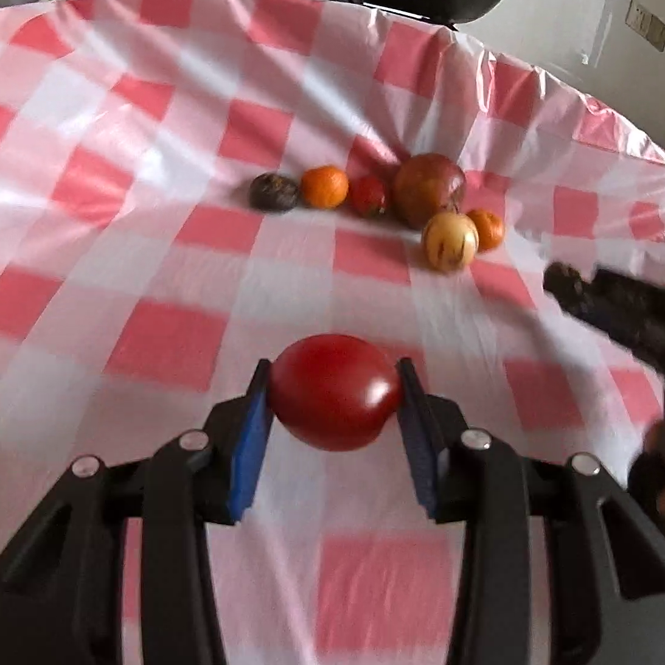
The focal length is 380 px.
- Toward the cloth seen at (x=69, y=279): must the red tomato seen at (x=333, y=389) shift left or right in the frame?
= left
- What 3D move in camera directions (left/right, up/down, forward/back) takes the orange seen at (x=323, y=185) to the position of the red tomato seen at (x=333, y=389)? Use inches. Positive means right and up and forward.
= (0.4, -4.1, -7.5)
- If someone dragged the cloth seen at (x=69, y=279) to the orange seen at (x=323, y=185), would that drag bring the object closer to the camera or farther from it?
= farther
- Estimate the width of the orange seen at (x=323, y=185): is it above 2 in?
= No.
